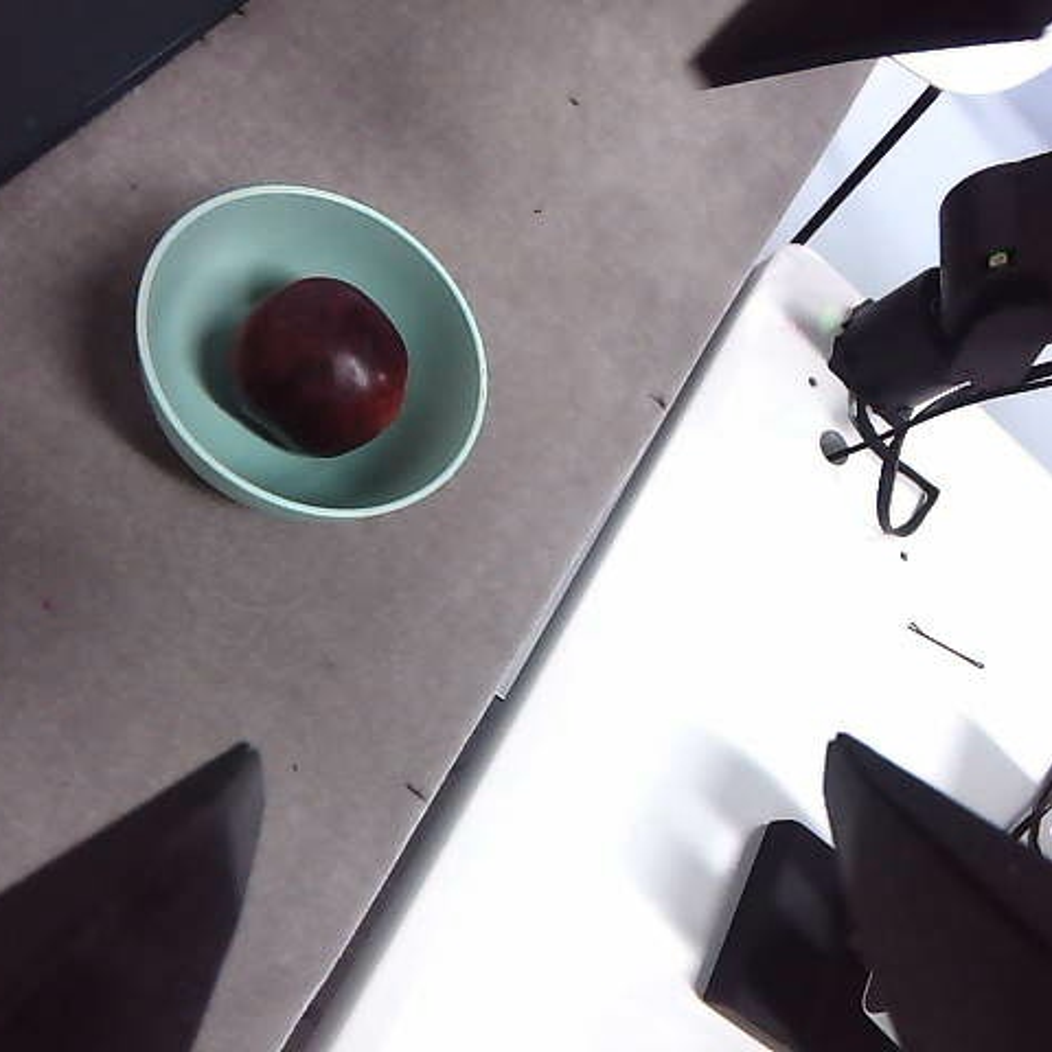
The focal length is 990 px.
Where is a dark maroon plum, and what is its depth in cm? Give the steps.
Pixel: (318, 351)
Opposite edges: (259, 306), (383, 430)
Size in pixels = √((383 − 259)² + (430 − 306)²) = 175 px
Physical size ≈ 5.9 cm
Distance from the camera = focal length × physical size ÷ size in pixels = 990 × 5.9 ÷ 175 = 33.4 cm
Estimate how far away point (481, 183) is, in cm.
46.3
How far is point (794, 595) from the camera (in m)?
0.49
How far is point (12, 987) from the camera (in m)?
0.07
